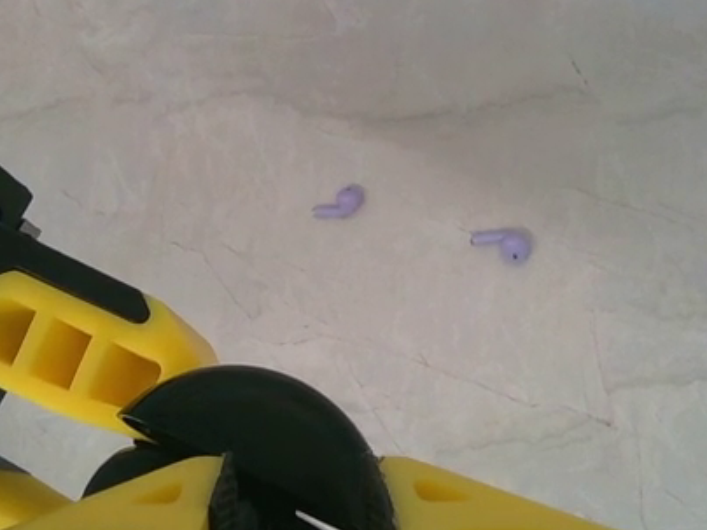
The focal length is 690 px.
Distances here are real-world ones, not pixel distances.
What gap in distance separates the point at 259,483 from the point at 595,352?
302mm

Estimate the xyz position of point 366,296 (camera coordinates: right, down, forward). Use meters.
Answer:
(0.007, 0.018, 0.414)

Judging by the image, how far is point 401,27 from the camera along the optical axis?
1.480 feet

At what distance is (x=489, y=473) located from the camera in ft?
1.222

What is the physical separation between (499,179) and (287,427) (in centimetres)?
32.7

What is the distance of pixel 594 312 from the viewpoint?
376 mm

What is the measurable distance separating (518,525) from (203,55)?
47.7 centimetres

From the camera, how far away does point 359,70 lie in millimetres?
453

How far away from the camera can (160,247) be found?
1.528 feet

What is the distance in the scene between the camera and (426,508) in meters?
0.075

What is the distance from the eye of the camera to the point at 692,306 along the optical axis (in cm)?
36.4

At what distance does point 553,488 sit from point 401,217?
169 millimetres

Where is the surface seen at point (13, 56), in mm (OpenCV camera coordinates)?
(-292, -179, 556)

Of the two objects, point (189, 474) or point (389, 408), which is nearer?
point (189, 474)

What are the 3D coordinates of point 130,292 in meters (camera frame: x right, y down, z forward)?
(-0.040, 0.005, 0.121)

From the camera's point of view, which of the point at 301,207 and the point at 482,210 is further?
the point at 301,207

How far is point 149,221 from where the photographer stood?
47.3 cm

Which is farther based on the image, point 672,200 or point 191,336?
point 672,200

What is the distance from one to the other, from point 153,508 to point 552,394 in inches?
12.85

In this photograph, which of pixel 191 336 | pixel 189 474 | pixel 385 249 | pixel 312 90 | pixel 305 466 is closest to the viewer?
pixel 189 474

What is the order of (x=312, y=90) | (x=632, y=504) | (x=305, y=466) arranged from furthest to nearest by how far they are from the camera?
(x=312, y=90) > (x=632, y=504) > (x=305, y=466)

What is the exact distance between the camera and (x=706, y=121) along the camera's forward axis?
383mm

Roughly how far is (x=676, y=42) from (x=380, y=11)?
0.180m
